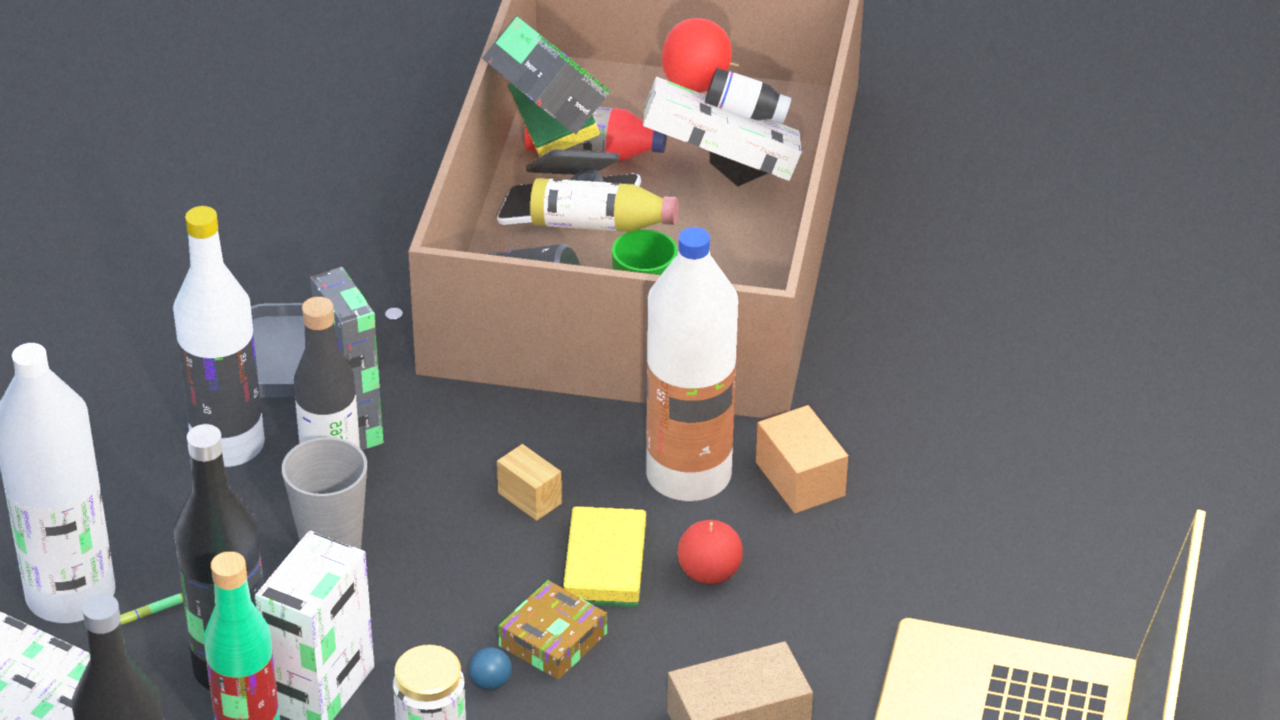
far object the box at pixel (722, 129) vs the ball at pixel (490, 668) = box
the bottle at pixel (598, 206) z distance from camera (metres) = 3.18
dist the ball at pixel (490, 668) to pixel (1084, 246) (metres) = 0.93
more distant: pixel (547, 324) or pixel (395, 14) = pixel (395, 14)
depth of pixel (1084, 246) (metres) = 3.34
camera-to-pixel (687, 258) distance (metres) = 2.86
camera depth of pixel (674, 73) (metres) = 3.35
